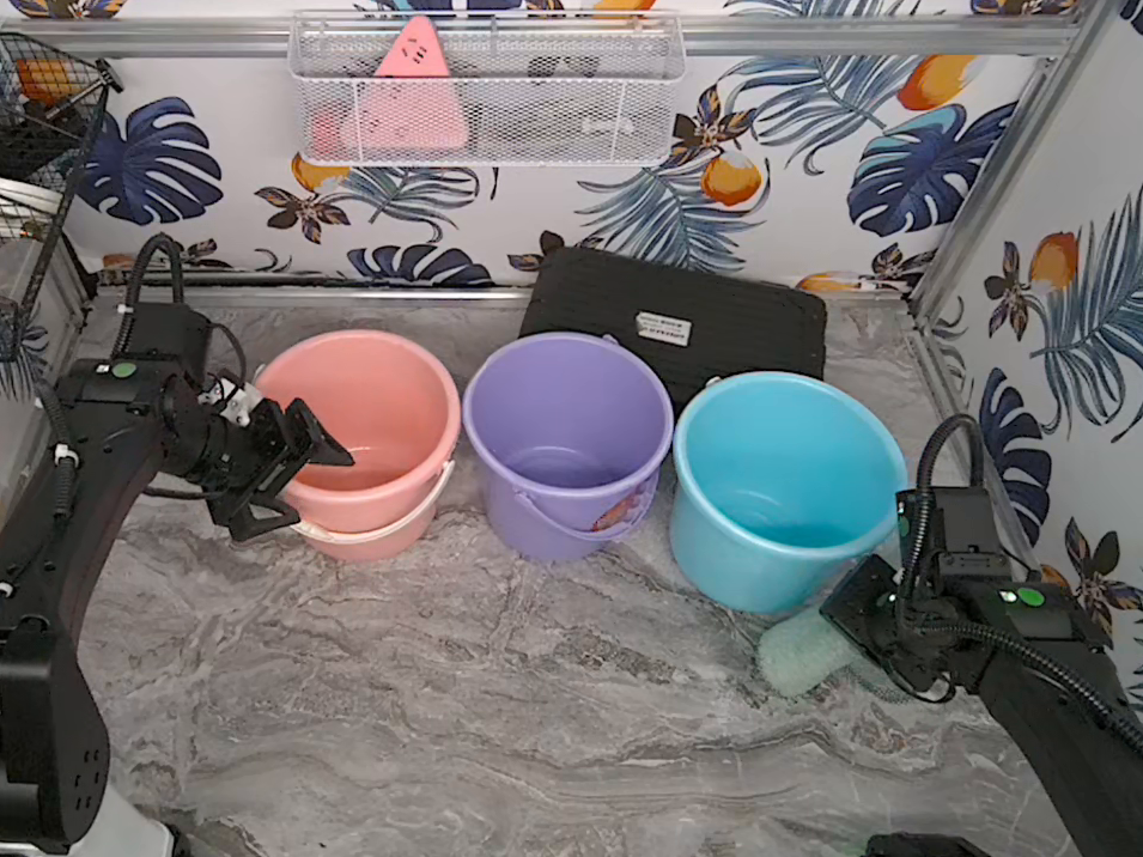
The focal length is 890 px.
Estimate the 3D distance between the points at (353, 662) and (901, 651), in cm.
50.6
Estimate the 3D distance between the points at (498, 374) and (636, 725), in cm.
37.5
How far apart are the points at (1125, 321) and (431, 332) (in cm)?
77.9
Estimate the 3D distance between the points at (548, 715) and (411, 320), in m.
0.566
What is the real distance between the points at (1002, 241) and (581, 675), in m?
0.764
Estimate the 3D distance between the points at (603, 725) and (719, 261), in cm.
66.7
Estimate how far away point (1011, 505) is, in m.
1.090
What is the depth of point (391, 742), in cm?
86.5
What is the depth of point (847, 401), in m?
0.900
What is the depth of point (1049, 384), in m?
1.017
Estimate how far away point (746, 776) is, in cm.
84.5
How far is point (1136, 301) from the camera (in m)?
0.885
